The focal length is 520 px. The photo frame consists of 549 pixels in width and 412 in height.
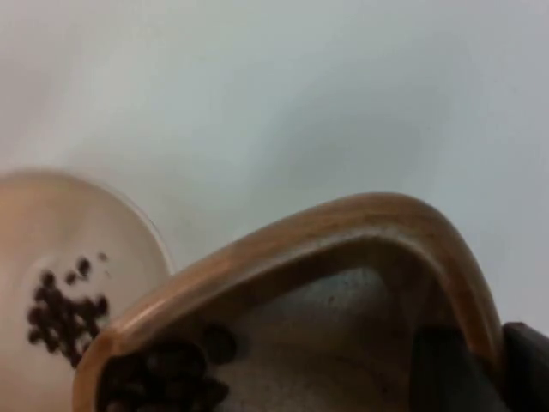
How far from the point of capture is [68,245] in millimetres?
360

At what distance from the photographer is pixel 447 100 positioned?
14.72 inches

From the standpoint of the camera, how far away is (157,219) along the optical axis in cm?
36.3

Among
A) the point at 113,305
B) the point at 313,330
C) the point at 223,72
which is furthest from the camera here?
the point at 223,72

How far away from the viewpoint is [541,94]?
37.3cm

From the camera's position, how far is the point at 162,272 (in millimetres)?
355

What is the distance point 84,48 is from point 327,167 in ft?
0.657

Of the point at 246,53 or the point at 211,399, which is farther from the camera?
the point at 246,53

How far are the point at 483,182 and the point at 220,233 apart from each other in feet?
0.604

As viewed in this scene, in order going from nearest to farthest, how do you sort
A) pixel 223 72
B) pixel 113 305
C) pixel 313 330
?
pixel 313 330 → pixel 113 305 → pixel 223 72

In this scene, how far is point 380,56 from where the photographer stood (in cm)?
38.2

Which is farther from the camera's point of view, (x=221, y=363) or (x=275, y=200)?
(x=275, y=200)

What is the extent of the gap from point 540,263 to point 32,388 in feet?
1.126

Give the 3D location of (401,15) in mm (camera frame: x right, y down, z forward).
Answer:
(94, -151, 388)

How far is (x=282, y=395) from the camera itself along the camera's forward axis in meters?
0.131

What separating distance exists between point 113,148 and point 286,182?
0.412 feet

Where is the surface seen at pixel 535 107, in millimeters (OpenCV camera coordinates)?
(184, -80, 371)

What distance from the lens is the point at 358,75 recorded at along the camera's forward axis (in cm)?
38.0

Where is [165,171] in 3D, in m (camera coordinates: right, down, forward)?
(-0.077, -0.035, 0.370)

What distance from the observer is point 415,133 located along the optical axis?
14.56 inches

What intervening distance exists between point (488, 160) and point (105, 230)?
268mm

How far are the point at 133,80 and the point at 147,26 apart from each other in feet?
0.144

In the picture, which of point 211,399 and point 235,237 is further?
point 235,237
